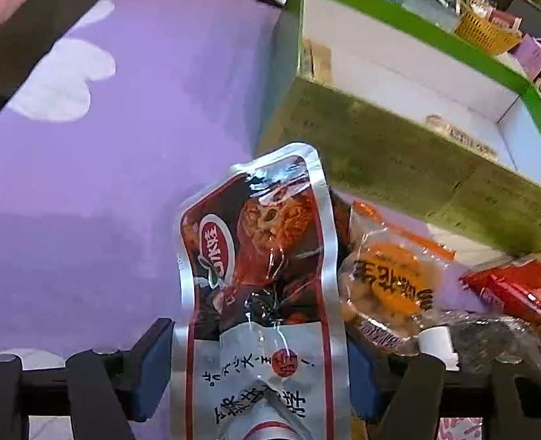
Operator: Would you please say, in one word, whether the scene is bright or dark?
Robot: Bright
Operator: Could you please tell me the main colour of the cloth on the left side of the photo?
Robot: Purple
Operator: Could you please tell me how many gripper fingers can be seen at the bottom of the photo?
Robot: Two
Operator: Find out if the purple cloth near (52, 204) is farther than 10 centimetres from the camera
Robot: yes
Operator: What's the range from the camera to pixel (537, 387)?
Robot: 8.0 centimetres
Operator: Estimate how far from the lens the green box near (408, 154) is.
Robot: 27.7 centimetres
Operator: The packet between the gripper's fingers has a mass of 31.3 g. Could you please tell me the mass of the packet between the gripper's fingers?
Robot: 31.3 g
